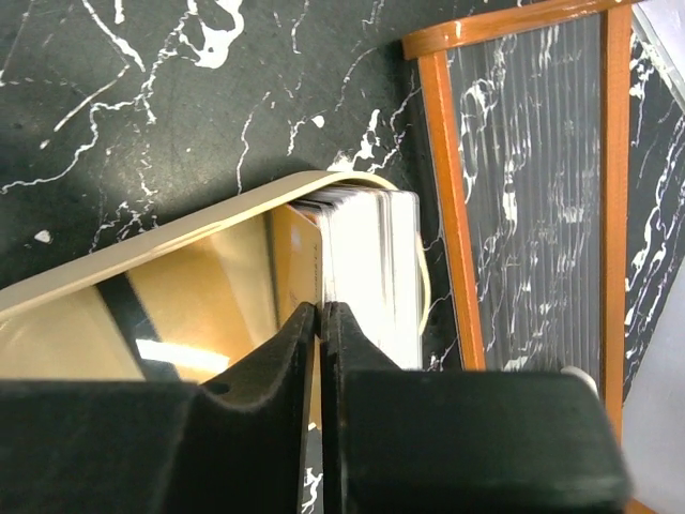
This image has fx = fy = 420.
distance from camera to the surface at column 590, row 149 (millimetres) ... 324
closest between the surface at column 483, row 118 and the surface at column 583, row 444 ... surface at column 583, row 444
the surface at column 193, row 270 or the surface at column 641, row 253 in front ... surface at column 193, row 270
